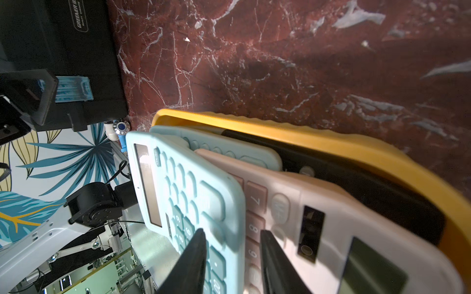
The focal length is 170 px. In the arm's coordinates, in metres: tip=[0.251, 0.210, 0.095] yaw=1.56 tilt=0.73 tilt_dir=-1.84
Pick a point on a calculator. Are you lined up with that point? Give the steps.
Calculator: pixel (190, 196)
Spot straight below the gripper: (232, 238)
Offset right in the picture ≈ -0.037 m
Offset up in the picture ≈ 0.011 m
Picture right, in the arm's axes = (cos(yaw), sin(yaw)) = (cos(1.56), sin(1.56)) = (0.011, 1.000)
Picture up, in the arm's axes = (-sin(yaw), cos(yaw)) = (-1.000, 0.011)
Move = offset right × picture right + offset up × picture up = -0.037 × (0.011, 1.000) + 0.011 × (-1.000, 0.011) = (-0.011, -0.037) m
Target = tip + move = (0.251, 0.210) + (-0.011, -0.037) = (0.240, 0.173) m
Length of the move = √((-0.011)² + (-0.037)²) = 0.039 m
Lined up (within 0.02 m)? 0.039 ≥ 0.02, so no
